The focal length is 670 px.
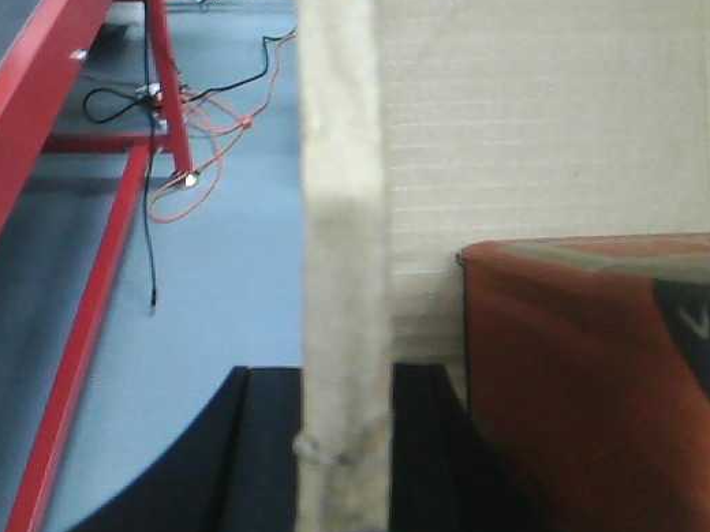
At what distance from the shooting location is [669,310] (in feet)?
0.35

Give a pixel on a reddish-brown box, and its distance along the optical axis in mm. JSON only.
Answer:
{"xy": [601, 382], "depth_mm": 126}

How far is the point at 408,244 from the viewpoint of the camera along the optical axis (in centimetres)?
25.2

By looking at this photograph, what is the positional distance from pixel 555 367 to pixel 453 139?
0.12 meters

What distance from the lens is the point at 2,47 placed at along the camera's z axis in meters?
0.84

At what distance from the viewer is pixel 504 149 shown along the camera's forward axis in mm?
250

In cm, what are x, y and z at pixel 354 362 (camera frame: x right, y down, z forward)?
(0.0, 1.0, 7.2)

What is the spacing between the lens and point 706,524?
0.371 feet

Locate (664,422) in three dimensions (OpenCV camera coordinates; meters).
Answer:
(0.049, 0.025, 0.112)

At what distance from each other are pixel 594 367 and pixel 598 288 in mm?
14

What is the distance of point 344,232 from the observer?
7.0cm

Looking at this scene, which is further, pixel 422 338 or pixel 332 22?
pixel 422 338

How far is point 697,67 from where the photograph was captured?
25.9cm

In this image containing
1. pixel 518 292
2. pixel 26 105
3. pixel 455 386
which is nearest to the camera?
pixel 518 292

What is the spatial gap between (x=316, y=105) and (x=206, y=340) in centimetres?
106.7

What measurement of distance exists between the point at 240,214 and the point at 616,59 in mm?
1058

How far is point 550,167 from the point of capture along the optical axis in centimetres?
25.1
